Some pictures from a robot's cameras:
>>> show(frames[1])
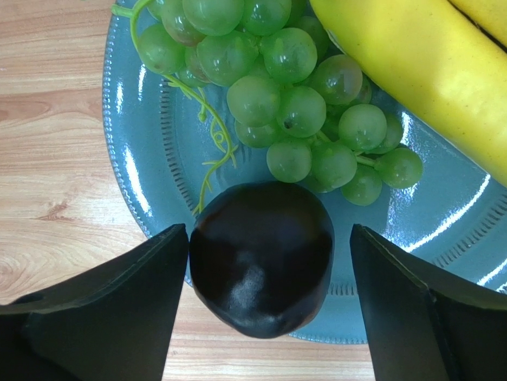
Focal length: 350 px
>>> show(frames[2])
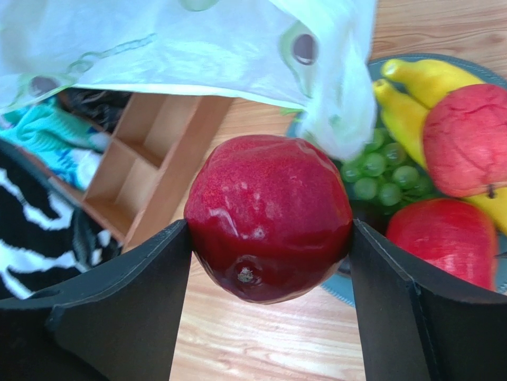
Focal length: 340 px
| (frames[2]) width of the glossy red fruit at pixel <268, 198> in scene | 6.4 cm |
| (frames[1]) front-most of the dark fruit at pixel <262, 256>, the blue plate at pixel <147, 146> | the dark fruit |
